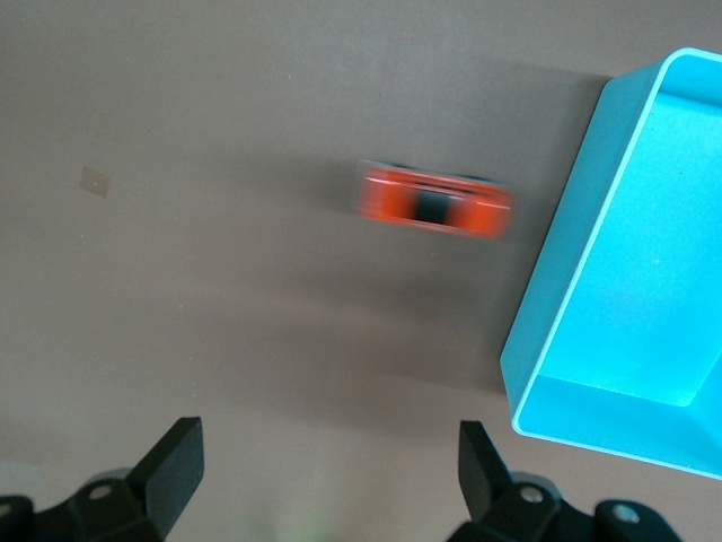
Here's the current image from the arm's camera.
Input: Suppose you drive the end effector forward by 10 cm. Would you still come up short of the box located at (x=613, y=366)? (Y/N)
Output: Y.
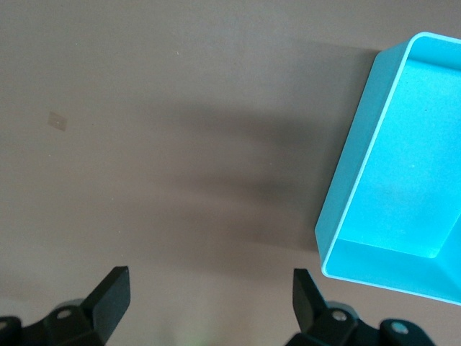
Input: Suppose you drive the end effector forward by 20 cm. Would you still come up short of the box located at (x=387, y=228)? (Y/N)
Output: Y.
